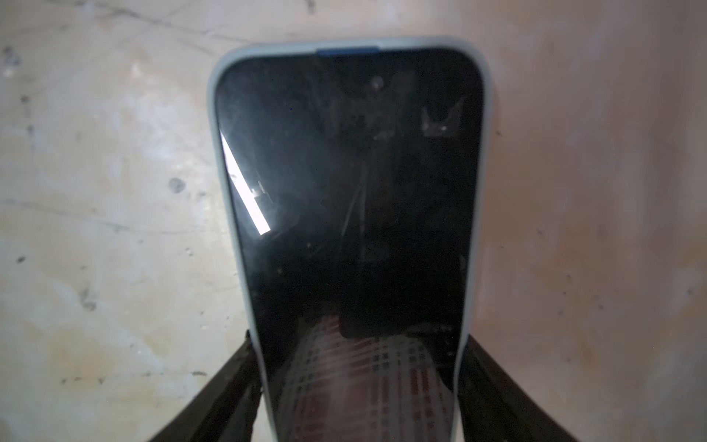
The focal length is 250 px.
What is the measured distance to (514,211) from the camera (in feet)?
0.29

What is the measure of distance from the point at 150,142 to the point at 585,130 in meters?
0.14

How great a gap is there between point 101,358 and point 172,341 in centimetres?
2.7

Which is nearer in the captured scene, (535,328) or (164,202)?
(164,202)

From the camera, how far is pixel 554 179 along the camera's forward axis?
8.7cm

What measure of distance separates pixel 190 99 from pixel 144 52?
0.01 metres

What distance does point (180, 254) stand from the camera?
0.08 m

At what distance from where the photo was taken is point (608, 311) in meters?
0.11

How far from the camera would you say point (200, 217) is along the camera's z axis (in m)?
0.08

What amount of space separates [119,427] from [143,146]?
113mm

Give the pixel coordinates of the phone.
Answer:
(344, 191)

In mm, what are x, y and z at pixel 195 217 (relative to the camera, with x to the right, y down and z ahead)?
(-53, 1, 81)

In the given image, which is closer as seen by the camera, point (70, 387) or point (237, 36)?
point (237, 36)

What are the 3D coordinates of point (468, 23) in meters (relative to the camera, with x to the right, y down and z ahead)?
(0.032, -0.052, 0.071)

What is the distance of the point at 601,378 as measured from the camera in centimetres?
11.8

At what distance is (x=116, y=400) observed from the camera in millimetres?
99

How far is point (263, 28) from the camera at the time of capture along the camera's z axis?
67mm
